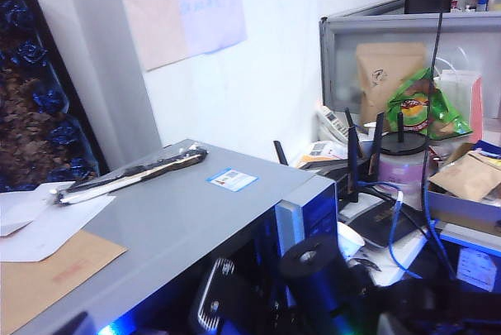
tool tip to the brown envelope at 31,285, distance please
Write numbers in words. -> thirty-six centimetres
